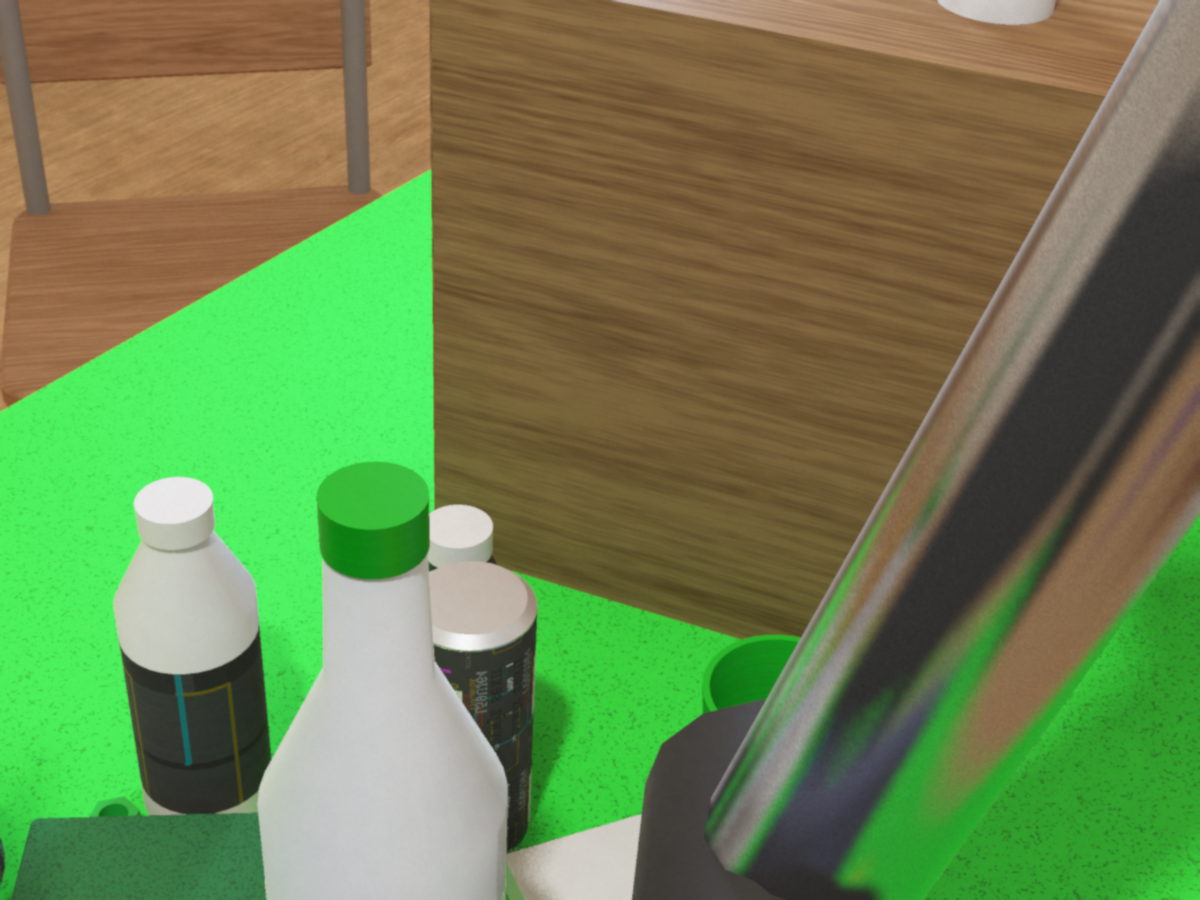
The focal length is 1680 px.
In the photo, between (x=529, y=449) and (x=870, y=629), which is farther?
(x=529, y=449)

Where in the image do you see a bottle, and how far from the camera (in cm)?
(192, 659), 67.4 cm

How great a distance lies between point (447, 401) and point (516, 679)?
0.214m

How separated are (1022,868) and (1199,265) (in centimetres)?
46.5

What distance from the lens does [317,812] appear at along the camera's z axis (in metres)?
0.483

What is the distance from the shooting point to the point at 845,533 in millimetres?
797

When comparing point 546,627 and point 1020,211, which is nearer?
point 1020,211

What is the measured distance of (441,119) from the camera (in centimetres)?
75.8

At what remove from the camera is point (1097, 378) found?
36.1 cm

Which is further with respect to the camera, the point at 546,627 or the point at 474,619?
the point at 546,627

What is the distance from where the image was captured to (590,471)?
0.836m

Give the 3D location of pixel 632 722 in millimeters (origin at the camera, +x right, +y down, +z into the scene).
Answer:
(16, 131, 806)

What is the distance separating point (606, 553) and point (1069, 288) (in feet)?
1.695

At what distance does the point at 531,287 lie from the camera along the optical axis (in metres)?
0.789

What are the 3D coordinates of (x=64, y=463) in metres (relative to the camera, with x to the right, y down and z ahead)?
(-0.303, 0.008, 0.950)

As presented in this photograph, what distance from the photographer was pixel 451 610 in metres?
0.663

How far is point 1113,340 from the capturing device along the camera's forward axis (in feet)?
1.168

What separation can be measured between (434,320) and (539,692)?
0.189m
